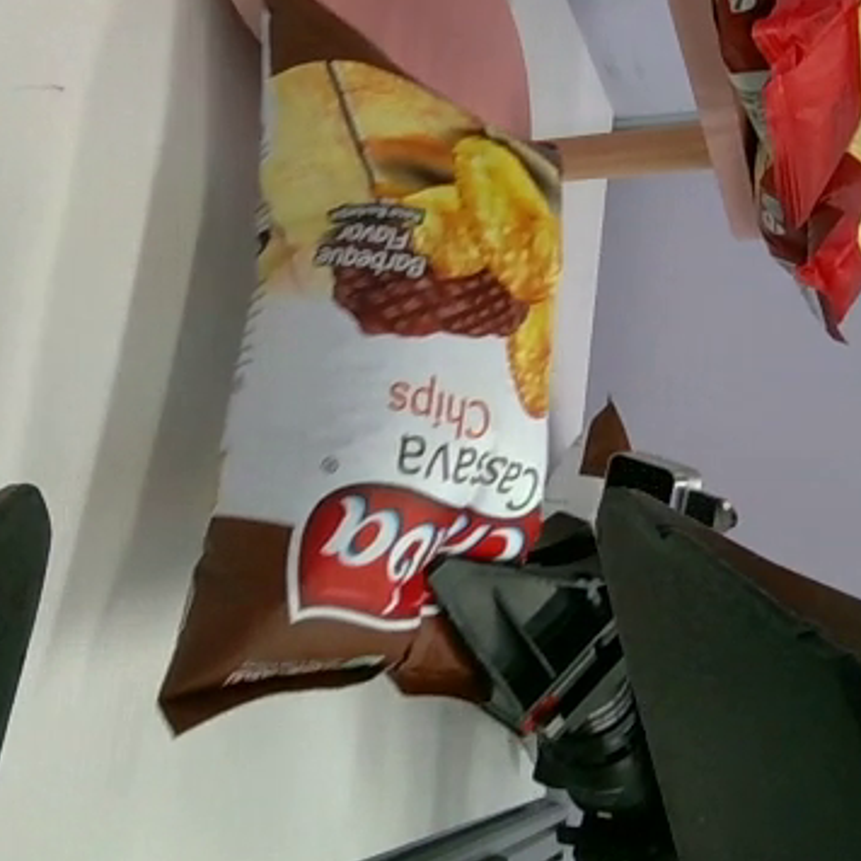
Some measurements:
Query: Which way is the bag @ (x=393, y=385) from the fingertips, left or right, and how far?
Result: 2.0 centimeters to the right
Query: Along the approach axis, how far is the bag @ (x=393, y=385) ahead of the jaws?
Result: 13.2 centimeters
